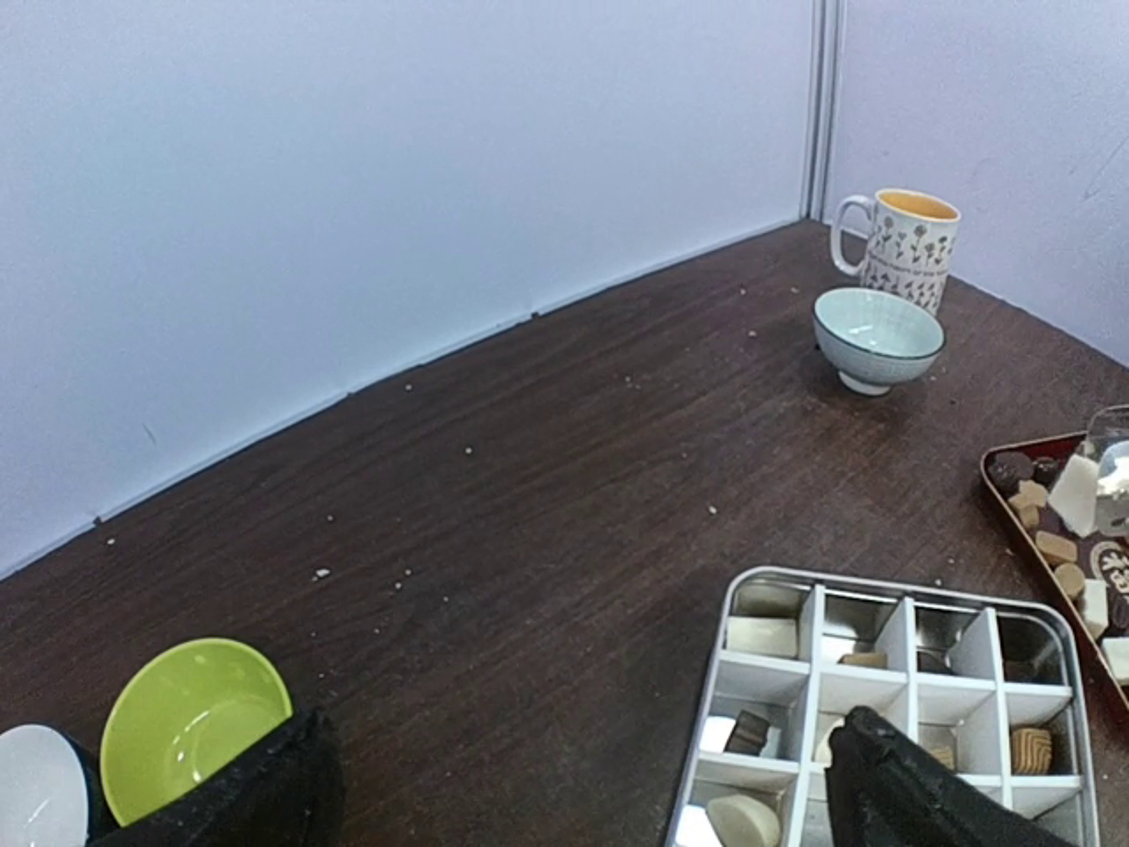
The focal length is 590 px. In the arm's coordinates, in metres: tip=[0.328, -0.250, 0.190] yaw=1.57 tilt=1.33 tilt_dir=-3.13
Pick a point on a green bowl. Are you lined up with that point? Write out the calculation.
Green bowl: at (209, 696)
Where the gripper would land if lowered straight down: below the picture
Error right in the picture: about -0.212 m
Error up in the picture: about 0.074 m
Picture right, in the arm's axes = (cos(yaw), sin(yaw)) = (cos(1.57), sin(1.57)) = (0.001, 1.000)
Picture up, in the arm's axes = (-sin(yaw), cos(yaw)) = (-1.000, 0.001)
Move = error right * picture right + error up * picture up = -0.212 * (0.001, 1.000) + 0.074 * (-1.000, 0.001) = (-0.074, -0.212) m
Target = tip + move = (0.328, -0.250) + (-0.074, -0.212) = (0.254, -0.462) m
Distance to move = sqrt((-0.074)^2 + (-0.212)^2) = 0.225 m
Lined up (within 0.02 m)? 0.225 >= 0.02, so no
